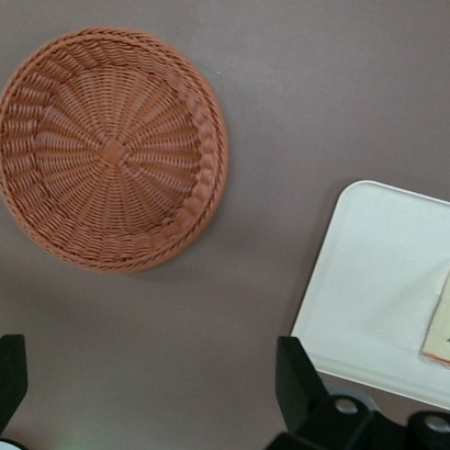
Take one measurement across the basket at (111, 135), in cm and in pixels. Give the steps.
Real size ≈ 29.0 cm
Opposite edges: (110, 27), (110, 271)
Size in pixels = 271 - 27 = 244 px
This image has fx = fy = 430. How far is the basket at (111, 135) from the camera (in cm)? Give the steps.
Depth = focal length · real size / size in pixels = 430 · 29.0 / 244 = 51.1 cm
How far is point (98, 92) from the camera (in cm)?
53.8
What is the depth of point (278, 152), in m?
0.54
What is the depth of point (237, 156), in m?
0.55
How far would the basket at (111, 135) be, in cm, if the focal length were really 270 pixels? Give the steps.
Depth = focal length · real size / size in pixels = 270 · 29.0 / 244 = 32.1 cm
